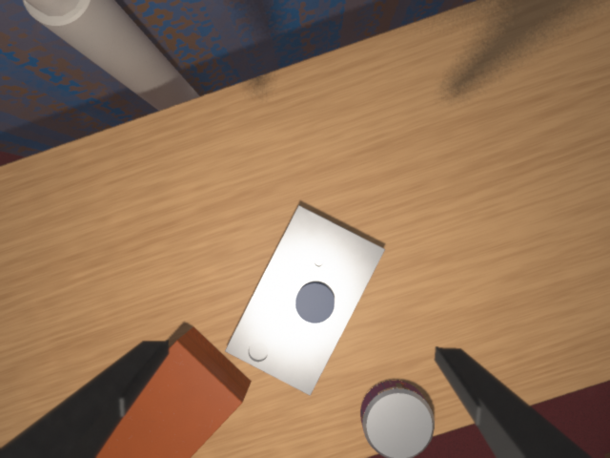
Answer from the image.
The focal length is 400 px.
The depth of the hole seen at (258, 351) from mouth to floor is 0.007 metres.
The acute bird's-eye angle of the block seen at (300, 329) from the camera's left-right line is 63°.
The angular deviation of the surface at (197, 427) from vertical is 90°.
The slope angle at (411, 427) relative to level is 0°.
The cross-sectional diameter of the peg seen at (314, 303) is 0.048 metres.
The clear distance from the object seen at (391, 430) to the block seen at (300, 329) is 0.064 metres.
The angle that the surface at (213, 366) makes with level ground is 89°.
